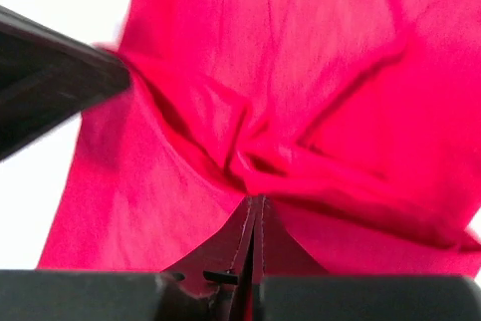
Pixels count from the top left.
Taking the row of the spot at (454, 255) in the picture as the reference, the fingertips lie above it.
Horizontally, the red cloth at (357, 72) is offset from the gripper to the right.
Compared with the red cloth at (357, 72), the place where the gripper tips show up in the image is lower.
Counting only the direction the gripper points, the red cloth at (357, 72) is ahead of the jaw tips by 1.7 in.
